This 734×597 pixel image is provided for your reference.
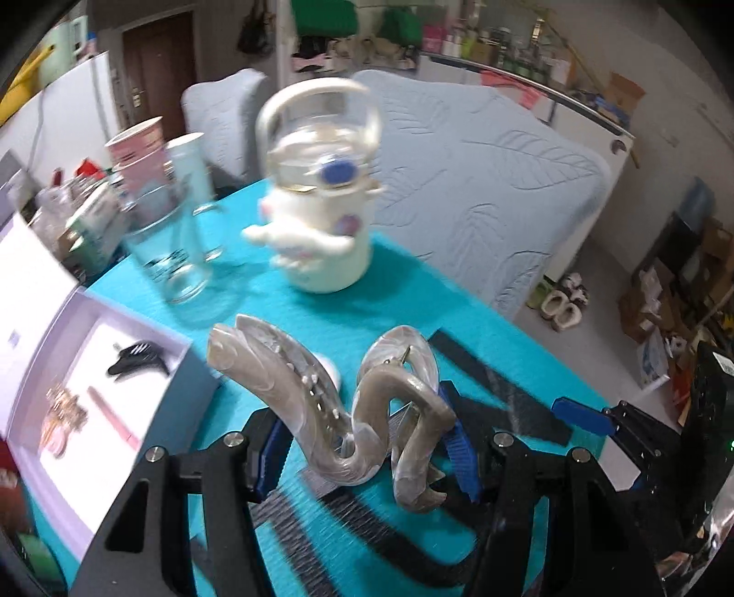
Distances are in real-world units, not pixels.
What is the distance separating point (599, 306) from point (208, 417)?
77.31 inches

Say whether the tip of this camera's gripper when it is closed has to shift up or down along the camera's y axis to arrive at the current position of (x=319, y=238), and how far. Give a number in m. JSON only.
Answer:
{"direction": "up", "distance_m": 0.088}

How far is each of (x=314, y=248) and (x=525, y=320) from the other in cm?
130.6

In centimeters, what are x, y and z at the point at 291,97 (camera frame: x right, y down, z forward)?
(-4.9, -14.0, 14.1)

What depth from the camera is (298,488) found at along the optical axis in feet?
0.569

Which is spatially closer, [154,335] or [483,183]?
[154,335]

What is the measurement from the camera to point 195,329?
24.9 cm

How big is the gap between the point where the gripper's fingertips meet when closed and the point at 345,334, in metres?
0.131

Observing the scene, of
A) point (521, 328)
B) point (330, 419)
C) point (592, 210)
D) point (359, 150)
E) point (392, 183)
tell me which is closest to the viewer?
point (330, 419)

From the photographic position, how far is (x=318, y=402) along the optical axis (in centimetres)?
10.1

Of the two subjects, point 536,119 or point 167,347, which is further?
point 536,119

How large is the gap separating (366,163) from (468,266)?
249 mm

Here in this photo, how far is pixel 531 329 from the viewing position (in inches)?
46.85

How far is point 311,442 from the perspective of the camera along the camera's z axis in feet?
0.292

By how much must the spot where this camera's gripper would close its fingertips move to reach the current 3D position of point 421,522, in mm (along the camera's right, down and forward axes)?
(41, 121, 31)

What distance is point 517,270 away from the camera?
34.1 centimetres

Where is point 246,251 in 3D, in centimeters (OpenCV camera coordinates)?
(-14.7, -7.3, 32.1)

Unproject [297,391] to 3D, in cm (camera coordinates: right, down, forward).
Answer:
(-2.3, 2.7, 8.9)

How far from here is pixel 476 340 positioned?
26.1cm

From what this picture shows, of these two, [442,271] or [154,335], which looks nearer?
[154,335]

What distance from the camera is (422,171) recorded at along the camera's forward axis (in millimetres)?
392

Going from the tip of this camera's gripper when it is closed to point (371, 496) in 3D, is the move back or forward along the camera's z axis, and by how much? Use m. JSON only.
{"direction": "forward", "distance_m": 0.043}

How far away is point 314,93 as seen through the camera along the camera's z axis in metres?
0.143

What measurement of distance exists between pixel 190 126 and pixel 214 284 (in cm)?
70.5

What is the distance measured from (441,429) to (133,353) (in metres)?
0.275

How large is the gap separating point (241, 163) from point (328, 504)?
58.1cm

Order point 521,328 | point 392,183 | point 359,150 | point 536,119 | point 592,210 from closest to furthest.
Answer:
point 359,150, point 592,210, point 536,119, point 392,183, point 521,328
